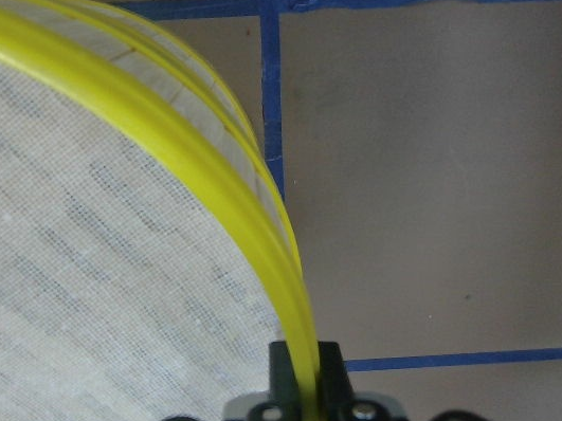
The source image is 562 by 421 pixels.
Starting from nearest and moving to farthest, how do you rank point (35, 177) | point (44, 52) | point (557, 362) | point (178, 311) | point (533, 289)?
point (44, 52)
point (35, 177)
point (178, 311)
point (533, 289)
point (557, 362)

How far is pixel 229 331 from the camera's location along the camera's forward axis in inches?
6.35

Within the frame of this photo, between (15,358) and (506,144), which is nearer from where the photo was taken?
(15,358)

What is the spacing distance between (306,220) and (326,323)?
7.8 cm

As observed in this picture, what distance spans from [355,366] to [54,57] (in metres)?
0.303

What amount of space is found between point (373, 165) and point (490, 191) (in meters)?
0.075

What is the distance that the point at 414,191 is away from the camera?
0.298 m

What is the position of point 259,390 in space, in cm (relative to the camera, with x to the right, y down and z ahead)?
(-0.7, 6.2, 17.0)

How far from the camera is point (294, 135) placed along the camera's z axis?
280 millimetres

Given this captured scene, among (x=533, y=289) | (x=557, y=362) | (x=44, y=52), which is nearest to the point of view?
(x=44, y=52)

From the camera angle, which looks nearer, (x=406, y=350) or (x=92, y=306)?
(x=92, y=306)

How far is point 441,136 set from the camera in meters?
0.285

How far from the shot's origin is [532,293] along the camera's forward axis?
33.2 cm

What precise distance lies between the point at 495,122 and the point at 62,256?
0.240 metres

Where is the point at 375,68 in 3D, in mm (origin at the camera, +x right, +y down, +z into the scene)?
(51, -77, 267)

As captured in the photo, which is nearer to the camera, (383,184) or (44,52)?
(44,52)

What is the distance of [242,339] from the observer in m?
0.161

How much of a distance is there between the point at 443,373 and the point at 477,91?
19.9cm

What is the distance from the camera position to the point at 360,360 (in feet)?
1.138

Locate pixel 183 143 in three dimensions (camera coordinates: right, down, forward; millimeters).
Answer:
(-22, -15, 108)

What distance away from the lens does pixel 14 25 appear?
0.326 feet

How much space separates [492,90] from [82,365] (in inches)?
9.67

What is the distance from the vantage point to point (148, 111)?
0.105 meters
